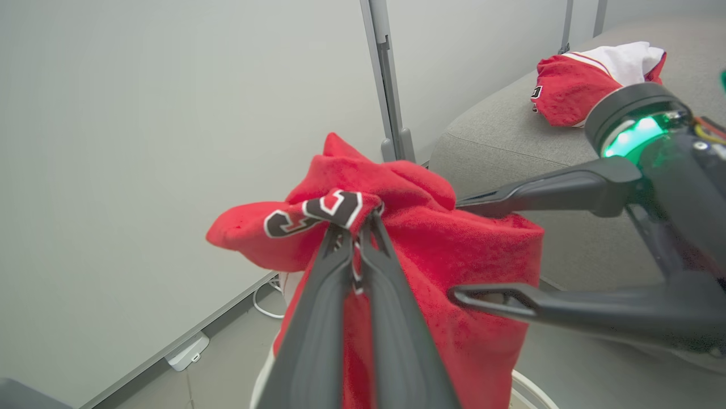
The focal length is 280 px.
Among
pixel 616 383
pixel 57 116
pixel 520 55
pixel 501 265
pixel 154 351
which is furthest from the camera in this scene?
pixel 520 55

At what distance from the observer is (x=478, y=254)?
112 mm

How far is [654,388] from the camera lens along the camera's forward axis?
41.2cm

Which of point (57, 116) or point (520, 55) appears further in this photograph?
point (520, 55)

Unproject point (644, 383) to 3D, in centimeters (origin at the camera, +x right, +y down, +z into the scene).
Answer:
(46.0, 30.5, 42.2)

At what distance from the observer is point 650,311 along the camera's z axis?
0.078 meters

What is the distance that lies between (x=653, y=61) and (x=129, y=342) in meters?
1.042

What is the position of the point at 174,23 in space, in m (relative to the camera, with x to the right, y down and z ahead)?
(-0.306, -0.281, 0.433)

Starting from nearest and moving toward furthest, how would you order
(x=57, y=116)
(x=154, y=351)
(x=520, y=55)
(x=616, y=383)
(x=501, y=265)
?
1. (x=501, y=265)
2. (x=57, y=116)
3. (x=616, y=383)
4. (x=154, y=351)
5. (x=520, y=55)

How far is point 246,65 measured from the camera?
0.521m

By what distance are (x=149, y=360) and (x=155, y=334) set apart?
74mm

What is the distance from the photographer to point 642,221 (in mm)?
104

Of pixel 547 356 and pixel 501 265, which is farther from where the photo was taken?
pixel 547 356

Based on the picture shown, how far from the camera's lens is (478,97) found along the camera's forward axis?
102.0cm

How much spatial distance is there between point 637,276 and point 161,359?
3.127 feet

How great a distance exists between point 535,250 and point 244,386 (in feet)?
2.215

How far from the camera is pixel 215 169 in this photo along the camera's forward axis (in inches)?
21.66

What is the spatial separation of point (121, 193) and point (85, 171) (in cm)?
6.1

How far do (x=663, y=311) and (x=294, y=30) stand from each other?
0.645 m

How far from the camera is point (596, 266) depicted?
1.272 ft

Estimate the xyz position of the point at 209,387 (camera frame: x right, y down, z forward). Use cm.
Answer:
(-33.5, 41.6, 58.6)

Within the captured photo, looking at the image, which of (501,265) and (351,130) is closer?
(501,265)

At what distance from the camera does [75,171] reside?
418 mm
